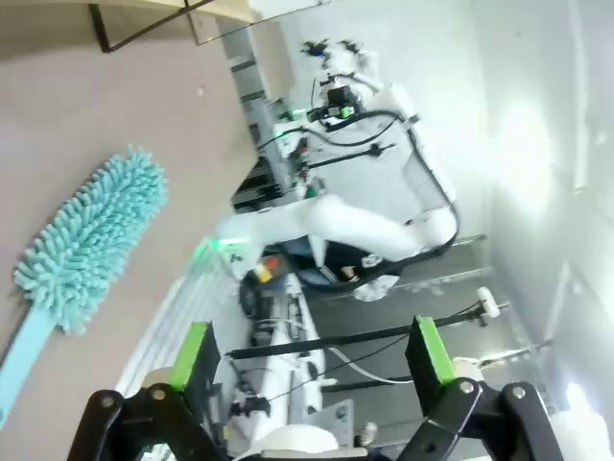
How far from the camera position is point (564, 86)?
1.772 meters

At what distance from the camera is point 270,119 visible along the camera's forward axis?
198.4 centimetres

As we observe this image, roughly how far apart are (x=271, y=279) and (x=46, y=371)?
99.5cm

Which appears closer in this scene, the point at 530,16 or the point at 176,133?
the point at 176,133

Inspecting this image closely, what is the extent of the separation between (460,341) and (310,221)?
2.793 metres

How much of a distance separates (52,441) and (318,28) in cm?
365.5

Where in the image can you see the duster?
[91, 239]

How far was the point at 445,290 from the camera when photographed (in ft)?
12.382

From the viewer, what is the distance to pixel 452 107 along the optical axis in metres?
3.363

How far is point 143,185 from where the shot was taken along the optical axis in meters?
0.469

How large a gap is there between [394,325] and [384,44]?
288.8cm

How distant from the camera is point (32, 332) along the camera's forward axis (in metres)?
0.267

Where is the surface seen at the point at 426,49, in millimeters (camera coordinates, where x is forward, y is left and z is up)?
(3073, -1201, 1909)

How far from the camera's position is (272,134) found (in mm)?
2004

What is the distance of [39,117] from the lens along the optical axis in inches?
12.29

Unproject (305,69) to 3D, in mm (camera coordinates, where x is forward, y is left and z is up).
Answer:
(3228, 34, 1671)

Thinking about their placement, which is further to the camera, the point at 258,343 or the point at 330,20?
the point at 330,20

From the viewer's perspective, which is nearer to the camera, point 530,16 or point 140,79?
point 140,79
